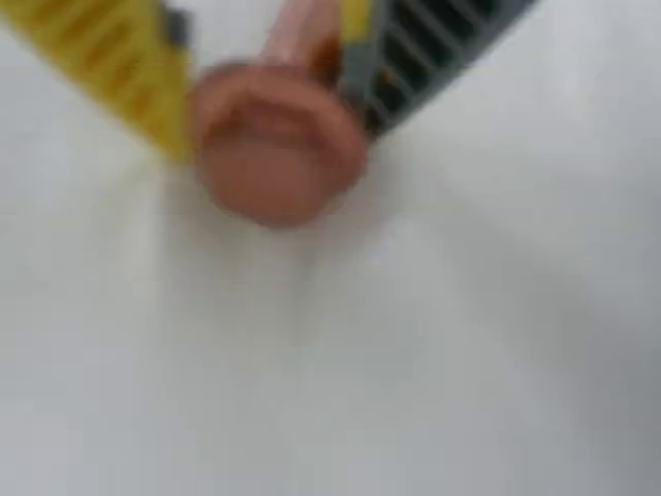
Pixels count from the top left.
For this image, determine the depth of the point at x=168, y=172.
~11.3 centimetres

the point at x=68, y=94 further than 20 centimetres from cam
no

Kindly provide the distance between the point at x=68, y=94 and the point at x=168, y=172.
~2.8 centimetres

